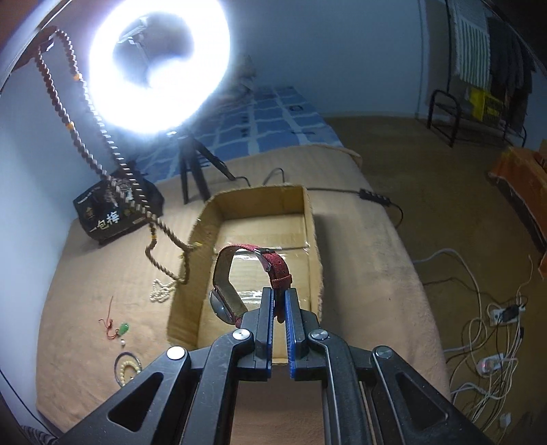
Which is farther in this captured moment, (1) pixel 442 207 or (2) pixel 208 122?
(2) pixel 208 122

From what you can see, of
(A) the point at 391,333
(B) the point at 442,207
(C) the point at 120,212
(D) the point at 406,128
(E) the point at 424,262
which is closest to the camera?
(A) the point at 391,333

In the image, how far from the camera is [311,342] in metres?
0.07

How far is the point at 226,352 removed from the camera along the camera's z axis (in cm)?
6.5

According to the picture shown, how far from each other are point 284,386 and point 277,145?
22.87 inches

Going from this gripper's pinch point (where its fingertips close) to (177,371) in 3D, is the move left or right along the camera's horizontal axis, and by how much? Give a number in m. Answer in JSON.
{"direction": "left", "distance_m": 0.033}

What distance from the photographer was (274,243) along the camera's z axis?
334 mm

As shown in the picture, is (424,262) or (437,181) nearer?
(424,262)

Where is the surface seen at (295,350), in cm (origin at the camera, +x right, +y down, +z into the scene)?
(0.8, 4.2, 7.0)

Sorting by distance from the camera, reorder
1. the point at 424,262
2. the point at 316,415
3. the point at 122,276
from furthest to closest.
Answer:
the point at 424,262 → the point at 122,276 → the point at 316,415

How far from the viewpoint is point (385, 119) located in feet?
4.46

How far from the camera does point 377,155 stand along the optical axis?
1027 mm

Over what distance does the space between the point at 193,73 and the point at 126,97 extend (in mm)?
139

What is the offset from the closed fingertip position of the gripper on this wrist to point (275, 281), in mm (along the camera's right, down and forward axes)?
(-1, -11, -8)

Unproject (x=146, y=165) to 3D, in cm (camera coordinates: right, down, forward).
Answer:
(-53.0, -29.8, 71.1)

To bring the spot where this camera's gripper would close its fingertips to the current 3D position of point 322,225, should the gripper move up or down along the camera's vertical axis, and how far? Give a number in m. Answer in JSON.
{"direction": "up", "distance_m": 0.057}

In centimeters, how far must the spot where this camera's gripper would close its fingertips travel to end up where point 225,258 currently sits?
4.5

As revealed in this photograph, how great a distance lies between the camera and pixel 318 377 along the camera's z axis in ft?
0.20

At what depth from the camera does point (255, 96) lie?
106.8 centimetres

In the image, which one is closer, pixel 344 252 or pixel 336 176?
pixel 344 252

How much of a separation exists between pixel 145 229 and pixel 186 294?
27.7 cm

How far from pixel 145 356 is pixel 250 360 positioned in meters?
0.30

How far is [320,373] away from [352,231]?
0.982ft

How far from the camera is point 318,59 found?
3.554 feet

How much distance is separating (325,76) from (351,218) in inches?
57.19

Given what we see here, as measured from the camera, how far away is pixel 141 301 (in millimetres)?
310

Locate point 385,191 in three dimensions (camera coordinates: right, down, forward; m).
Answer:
(0.495, -0.210, 0.841)
